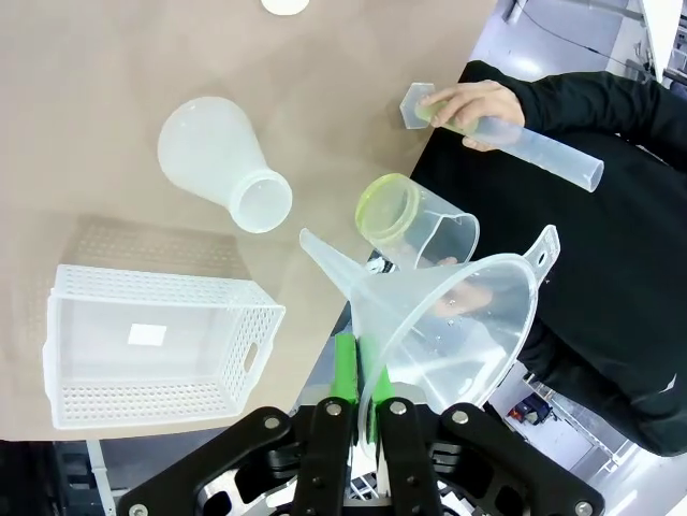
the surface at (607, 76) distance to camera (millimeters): 434
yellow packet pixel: can't see any yellow packet
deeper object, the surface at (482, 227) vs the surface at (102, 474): surface at (102, 474)
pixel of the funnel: (450, 312)
